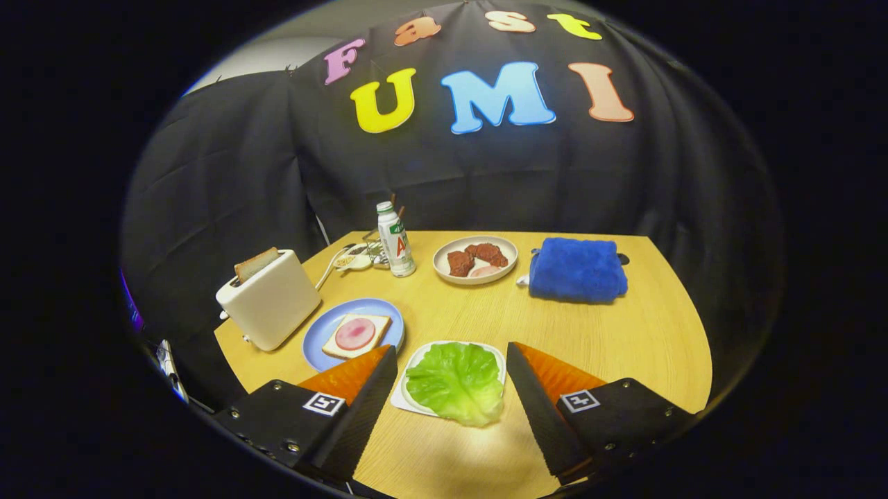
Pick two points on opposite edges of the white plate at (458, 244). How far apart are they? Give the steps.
Real size ≈ 20.4 cm
Edges: (433, 260), (516, 260)
Size in the image = 516 - 433 = 83 px
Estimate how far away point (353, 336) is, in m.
0.325
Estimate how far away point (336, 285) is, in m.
0.547
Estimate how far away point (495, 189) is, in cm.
71.1
